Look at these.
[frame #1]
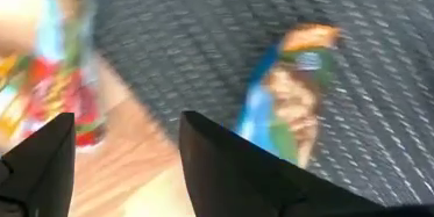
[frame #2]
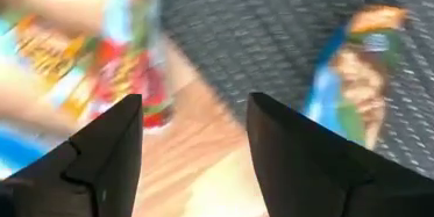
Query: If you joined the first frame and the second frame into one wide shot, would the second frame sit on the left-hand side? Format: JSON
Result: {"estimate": "yes"}
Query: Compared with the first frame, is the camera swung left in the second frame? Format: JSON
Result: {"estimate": "yes"}
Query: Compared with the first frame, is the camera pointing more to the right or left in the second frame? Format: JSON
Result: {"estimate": "left"}
